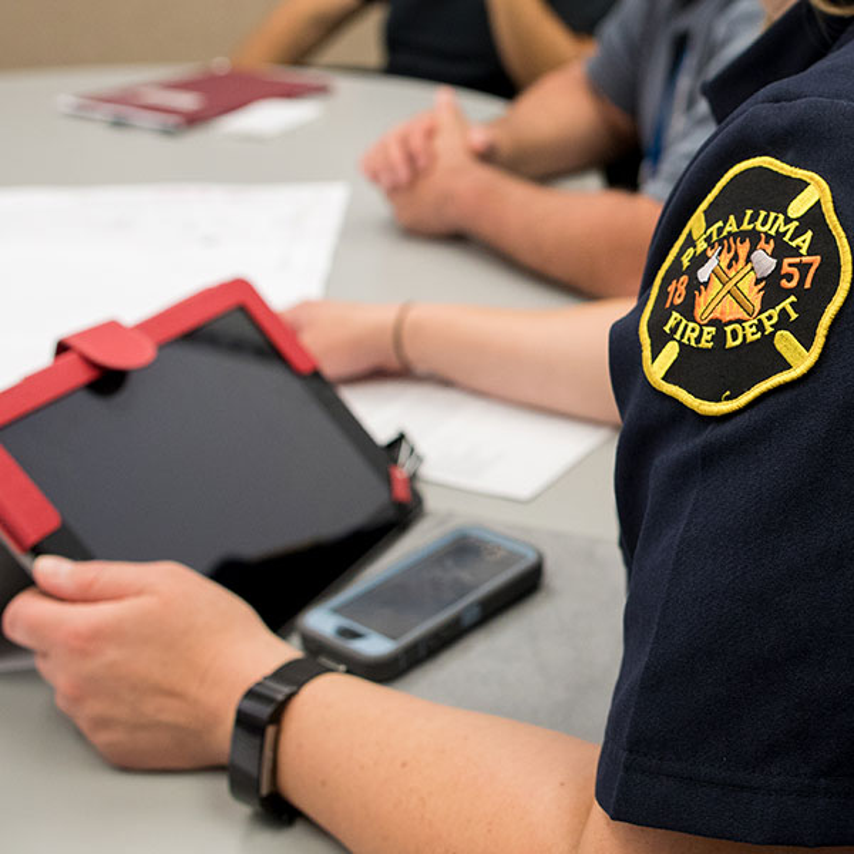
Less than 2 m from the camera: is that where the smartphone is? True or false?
True
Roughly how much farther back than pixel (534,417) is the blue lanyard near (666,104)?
0.364 m
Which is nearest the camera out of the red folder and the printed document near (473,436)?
The printed document
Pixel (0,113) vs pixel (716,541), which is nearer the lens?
Pixel (716,541)
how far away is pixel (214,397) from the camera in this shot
0.950 m
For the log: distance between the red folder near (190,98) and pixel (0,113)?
0.197 m
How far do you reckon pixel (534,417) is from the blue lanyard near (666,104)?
0.475 m
